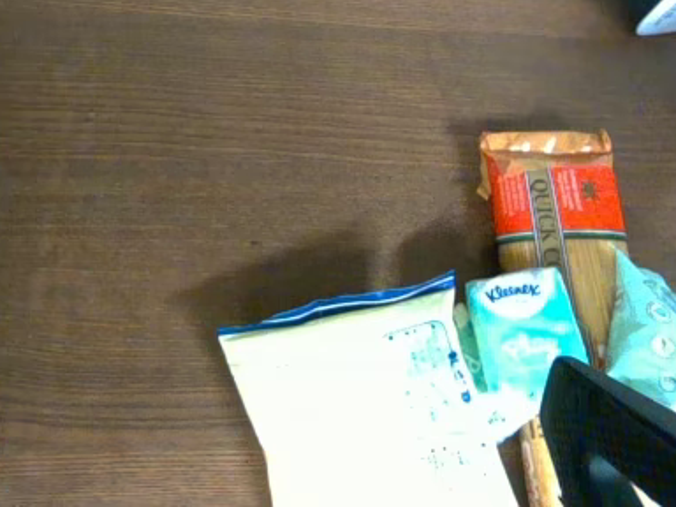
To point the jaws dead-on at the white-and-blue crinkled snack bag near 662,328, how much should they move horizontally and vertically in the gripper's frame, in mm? 220 millimeters right and 133 millimeters down
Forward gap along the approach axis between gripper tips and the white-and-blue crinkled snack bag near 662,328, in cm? approximately 17.7 centimeters
